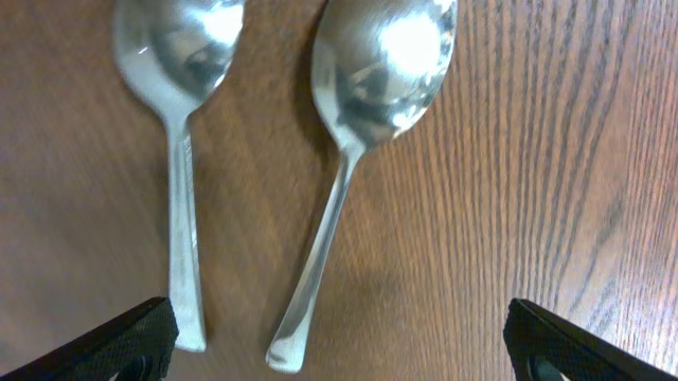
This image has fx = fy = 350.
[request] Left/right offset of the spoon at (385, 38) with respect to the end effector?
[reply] 1.5 centimeters to the right to line up with the spoon at (385, 38).
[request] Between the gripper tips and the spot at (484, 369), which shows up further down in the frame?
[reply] In the frame, the spot at (484, 369) appears further down.
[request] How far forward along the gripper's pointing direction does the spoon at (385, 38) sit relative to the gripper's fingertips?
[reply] 4.5 centimeters ahead.
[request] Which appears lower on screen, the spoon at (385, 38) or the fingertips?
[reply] In the picture, the fingertips appear lower than the spoon at (385, 38).
